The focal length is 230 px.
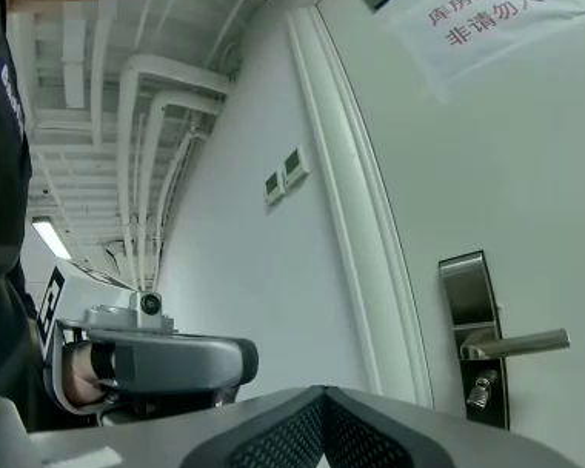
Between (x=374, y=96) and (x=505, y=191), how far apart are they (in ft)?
1.049

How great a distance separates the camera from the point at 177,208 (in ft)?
6.751

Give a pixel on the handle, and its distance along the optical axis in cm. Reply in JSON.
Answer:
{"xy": [522, 345], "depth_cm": 16.1}

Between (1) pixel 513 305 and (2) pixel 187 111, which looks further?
(2) pixel 187 111

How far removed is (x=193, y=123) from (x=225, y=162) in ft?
1.420

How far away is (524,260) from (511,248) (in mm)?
24

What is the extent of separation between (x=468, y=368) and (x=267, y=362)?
0.665m

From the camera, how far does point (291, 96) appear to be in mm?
677

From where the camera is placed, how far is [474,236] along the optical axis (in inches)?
10.75

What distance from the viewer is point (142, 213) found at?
6.671ft

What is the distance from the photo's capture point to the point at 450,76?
0.998ft

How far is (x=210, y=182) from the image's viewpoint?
1.277 metres

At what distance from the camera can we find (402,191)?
0.380 metres

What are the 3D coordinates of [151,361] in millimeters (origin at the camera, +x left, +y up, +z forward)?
(75, -61, 102)

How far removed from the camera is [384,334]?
36.7 cm

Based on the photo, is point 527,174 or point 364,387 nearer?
point 527,174

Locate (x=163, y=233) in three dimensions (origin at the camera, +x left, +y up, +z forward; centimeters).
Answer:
(147.1, 4.3, 260.1)

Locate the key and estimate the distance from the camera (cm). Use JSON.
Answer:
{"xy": [478, 387], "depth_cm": 22.5}
